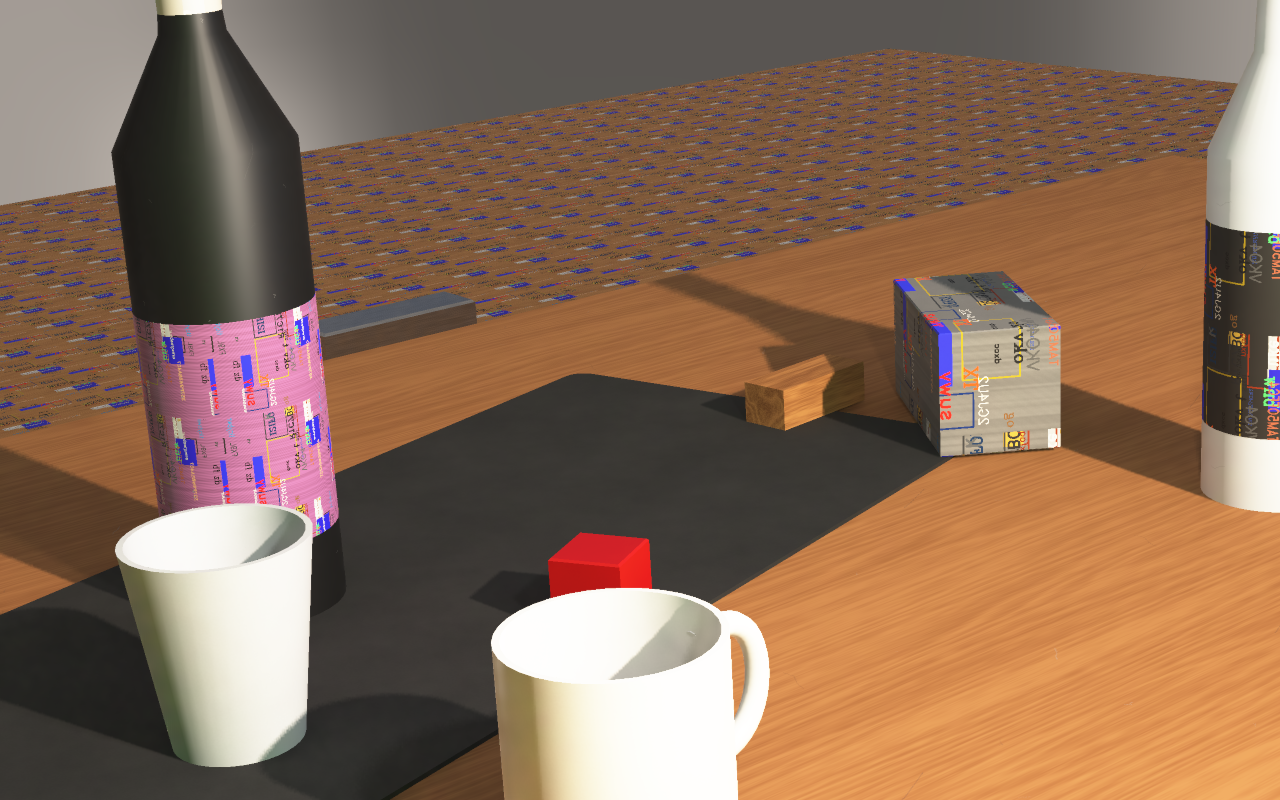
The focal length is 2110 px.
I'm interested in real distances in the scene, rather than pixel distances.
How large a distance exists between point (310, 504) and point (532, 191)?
13.872 ft

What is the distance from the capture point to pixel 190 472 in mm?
1012

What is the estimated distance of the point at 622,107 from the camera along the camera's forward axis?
20.941 ft

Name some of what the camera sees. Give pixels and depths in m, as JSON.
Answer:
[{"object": "cup", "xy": [225, 626], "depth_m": 0.864}, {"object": "block", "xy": [804, 391], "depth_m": 1.291}]

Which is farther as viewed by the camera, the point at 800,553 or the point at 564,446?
the point at 564,446

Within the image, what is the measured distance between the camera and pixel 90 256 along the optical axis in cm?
479.8

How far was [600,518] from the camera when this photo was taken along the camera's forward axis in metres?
1.156

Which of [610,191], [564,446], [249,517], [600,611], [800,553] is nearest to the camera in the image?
[600,611]

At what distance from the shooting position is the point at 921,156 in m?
5.363

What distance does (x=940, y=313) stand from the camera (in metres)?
1.240

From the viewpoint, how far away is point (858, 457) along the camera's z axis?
122.8 centimetres

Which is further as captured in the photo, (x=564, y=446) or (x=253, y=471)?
(x=564, y=446)

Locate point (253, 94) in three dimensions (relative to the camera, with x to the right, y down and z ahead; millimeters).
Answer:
(-180, -143, 986)

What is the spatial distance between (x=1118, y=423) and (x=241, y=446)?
1.785 ft

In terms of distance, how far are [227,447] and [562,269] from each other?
3415mm

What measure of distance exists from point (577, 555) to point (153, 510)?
1.088ft

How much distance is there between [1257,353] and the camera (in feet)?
3.578

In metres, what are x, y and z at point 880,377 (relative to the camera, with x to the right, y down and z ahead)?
(0.158, -0.015, 1.388)
